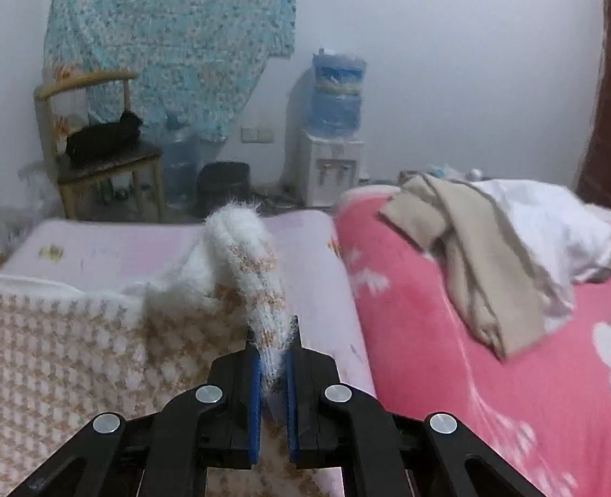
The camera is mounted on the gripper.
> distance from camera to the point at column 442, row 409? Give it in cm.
26.0 centimetres
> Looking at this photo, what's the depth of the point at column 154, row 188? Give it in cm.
113.1 centimetres
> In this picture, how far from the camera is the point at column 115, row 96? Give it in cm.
133.5 centimetres
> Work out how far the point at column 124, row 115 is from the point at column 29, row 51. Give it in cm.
81.5 centimetres
